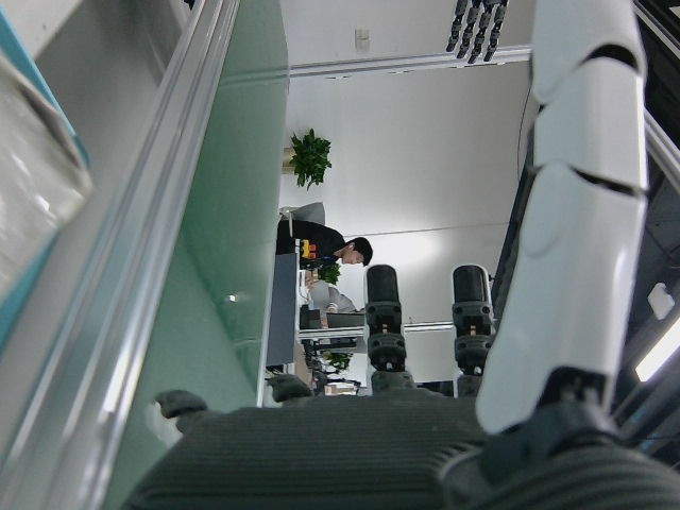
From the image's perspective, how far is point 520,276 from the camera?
3.23 inches

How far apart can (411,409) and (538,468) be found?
0.03 meters

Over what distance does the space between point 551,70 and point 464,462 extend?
70 millimetres

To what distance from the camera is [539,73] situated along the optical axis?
9.3 cm

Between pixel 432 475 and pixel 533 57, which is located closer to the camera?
pixel 432 475

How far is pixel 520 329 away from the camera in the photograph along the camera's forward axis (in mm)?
78

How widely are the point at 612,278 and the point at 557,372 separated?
1.6cm

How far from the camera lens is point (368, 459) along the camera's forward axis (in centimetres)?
7.7

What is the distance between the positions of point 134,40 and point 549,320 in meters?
0.80

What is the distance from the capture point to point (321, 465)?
0.251 feet

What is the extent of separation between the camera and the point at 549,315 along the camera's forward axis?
0.244 ft

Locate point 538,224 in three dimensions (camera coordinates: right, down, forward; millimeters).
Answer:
(32, -6, 81)

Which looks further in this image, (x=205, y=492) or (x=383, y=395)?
(x=383, y=395)

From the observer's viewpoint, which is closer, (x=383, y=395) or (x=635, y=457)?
(x=635, y=457)

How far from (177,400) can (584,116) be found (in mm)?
173

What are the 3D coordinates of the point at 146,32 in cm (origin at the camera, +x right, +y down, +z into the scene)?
(-30.0, -34.8, 75.5)

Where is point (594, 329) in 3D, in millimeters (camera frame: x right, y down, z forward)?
(37, 10, 72)

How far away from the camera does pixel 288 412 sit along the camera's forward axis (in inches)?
3.56

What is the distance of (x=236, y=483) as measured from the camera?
74 mm

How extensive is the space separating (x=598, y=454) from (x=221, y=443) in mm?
57

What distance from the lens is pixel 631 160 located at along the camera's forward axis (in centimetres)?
7.8
